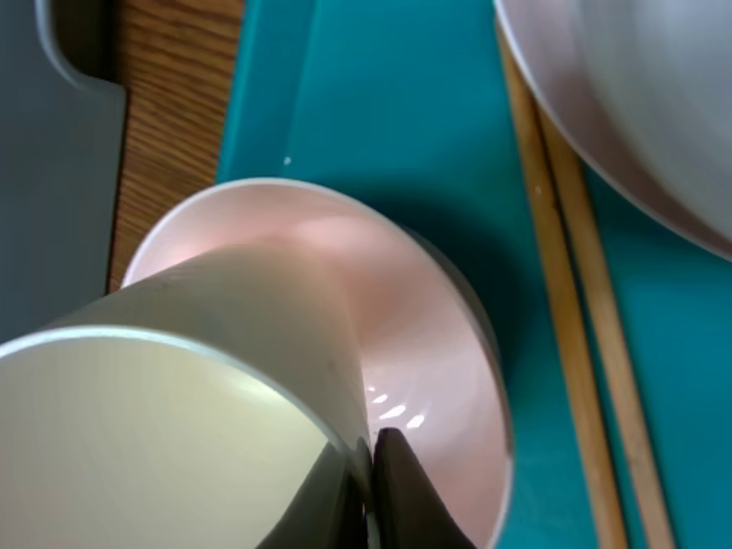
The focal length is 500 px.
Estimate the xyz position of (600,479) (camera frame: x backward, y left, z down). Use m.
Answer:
(-0.139, -0.066, 0.058)

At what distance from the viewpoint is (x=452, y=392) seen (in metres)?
0.15

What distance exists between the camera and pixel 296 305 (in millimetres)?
102

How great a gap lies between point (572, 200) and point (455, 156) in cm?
3.6

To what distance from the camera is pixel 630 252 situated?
0.431ft

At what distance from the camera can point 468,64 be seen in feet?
0.46

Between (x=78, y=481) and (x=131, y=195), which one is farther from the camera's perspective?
(x=131, y=195)

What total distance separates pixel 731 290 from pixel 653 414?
1.52 inches

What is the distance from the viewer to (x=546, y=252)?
0.446ft

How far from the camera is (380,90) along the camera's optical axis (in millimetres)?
153

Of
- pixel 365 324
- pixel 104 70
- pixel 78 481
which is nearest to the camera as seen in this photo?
pixel 78 481

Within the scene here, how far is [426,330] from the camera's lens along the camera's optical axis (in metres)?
0.15

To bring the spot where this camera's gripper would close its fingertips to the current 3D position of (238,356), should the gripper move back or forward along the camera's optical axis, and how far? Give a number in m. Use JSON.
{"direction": "back", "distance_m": 0.024}

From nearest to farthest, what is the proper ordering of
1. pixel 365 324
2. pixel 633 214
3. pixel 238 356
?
pixel 238 356
pixel 633 214
pixel 365 324

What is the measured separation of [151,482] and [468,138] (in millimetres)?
122

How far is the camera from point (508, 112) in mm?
138

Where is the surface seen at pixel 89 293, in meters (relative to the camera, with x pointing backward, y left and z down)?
(-0.213, 0.120, 0.008)

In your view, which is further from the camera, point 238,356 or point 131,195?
point 131,195

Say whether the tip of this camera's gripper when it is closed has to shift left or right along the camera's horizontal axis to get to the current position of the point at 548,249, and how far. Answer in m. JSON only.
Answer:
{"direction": "right", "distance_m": 0.050}

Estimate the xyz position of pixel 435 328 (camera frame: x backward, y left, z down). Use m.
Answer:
(-0.151, -0.021, 0.016)

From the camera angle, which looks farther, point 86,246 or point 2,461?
point 86,246

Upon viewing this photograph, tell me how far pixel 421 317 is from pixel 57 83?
0.505ft

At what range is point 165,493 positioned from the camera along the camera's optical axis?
0.375 ft

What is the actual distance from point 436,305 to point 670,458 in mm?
76

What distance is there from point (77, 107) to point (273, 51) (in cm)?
8.4

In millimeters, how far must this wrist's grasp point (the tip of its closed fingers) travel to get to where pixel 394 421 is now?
70

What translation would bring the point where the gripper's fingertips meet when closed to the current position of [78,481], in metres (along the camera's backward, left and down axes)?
(-0.007, 0.059, 0.008)
